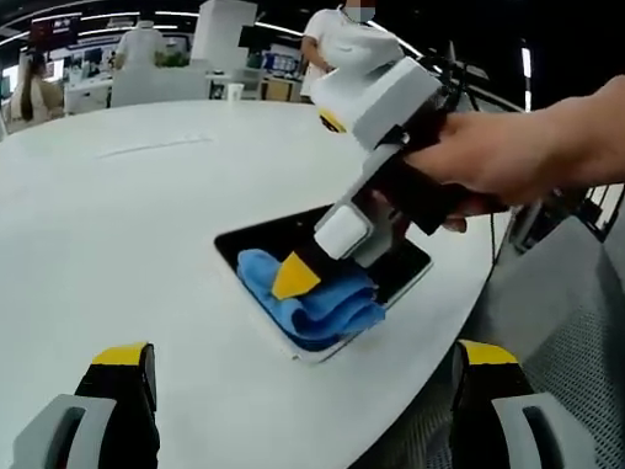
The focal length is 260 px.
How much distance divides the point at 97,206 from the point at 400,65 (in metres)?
0.39

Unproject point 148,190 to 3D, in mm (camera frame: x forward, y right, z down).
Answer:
(333, -247, -69)

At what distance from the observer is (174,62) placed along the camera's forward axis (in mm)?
2565

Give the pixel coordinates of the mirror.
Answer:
(302, 238)

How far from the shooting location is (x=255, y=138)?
2.136 ft

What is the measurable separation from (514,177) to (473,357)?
103 mm

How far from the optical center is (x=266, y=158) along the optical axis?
535 mm

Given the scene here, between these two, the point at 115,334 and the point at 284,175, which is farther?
the point at 284,175

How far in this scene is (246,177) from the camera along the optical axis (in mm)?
431

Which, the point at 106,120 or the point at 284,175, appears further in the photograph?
the point at 106,120

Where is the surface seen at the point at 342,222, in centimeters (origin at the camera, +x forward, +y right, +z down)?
(14.6, 1.7, -0.7)

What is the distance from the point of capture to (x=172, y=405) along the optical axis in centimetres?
12.7

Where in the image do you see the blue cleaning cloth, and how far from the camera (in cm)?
(314, 305), 18.1 cm

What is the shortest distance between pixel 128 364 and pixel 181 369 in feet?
0.32

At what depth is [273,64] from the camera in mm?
4248

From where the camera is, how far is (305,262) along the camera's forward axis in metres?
0.17

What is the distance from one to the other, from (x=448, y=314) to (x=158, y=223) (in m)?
0.36

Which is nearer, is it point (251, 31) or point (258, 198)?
point (258, 198)

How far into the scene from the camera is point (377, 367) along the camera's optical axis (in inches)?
7.55
